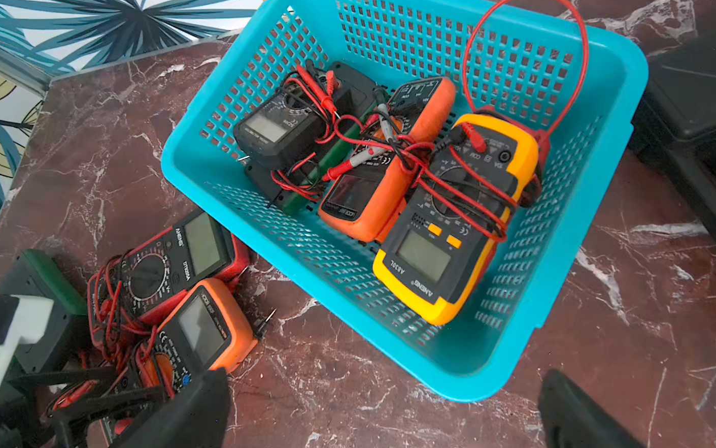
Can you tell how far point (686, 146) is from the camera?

24.4 centimetres, roughly.

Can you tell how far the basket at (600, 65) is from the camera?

23.7 centimetres, roughly.

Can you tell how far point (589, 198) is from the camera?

21.0 centimetres, roughly.

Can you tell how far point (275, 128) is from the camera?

33.1 centimetres, roughly.

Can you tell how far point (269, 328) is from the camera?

37.8 centimetres, roughly.

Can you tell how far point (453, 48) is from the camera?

31.3 centimetres, roughly.

